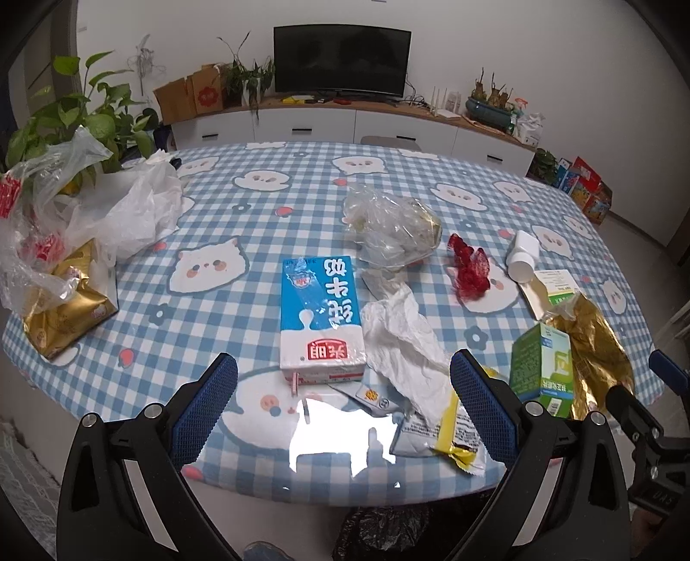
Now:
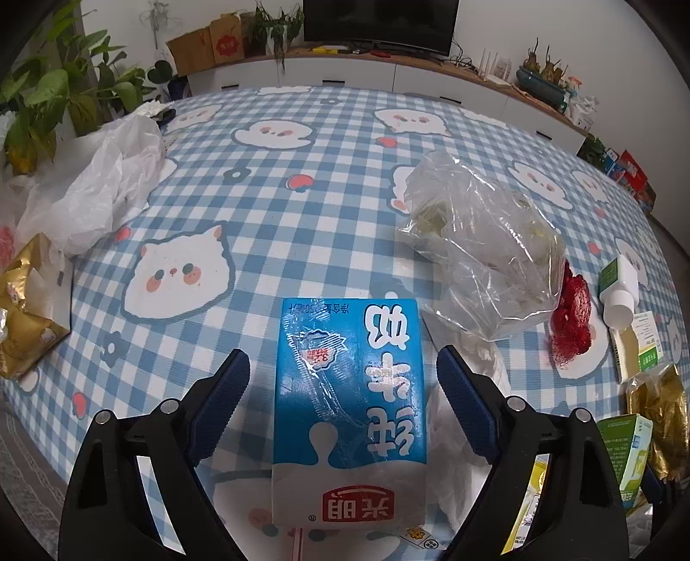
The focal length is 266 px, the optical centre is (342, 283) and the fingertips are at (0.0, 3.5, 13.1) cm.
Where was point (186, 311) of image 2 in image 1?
[218, 285]
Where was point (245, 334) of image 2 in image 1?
[258, 292]
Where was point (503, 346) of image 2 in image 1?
[416, 290]
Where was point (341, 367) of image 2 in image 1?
[313, 285]
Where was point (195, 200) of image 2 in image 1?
[214, 224]
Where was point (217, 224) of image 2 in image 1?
[233, 237]
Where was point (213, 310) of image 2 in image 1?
[236, 282]
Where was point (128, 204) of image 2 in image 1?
[161, 227]
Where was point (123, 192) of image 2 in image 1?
[159, 216]
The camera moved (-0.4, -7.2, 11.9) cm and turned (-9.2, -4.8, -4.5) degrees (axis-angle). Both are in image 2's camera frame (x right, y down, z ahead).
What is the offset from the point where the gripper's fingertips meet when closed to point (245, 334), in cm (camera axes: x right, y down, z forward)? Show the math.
In image 1: (258, 292)
Lens distortion: small
With the camera's turn undone = (258, 292) rotated by (9.2, 4.8, 4.5) degrees = (283, 244)
Disparity in y = 244 - 334 = -90 px
Pixels from centre = 244 - 283 = -39 px
Depth = (focal length * move down - pixels from centre * move ahead) / disparity = (266 * (-7.2) - (-39) * 11.9) / (-90) = (-1915.2 - (-464.1)) / (-90) = -1451.1 / (-90) = 16.1 cm
Right of the camera ≈ -6.3 cm
Down from the camera ≈ 3.3 cm
From the fingertips = (right, down, depth) - fingertips = (-6.3, 3.3, 16.1) - (0.0, 3.5, 13.1) = (-6.3, -0.2, 3.0) cm
Would closing now pinch that exact spot? no
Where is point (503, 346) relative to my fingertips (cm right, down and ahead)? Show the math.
In image 1: (416, 290)
Lens distortion: too large to triangulate
Depth ≈ 15.5 cm
Right of the camera ≈ 11.1 cm
Down from the camera ≈ 4.3 cm
From the fingertips = (right, down, depth) - fingertips = (11.1, 4.3, 15.5) - (0.0, 3.5, 13.1) = (11.1, 0.8, 2.4) cm
Would closing now pinch that exact spot? no
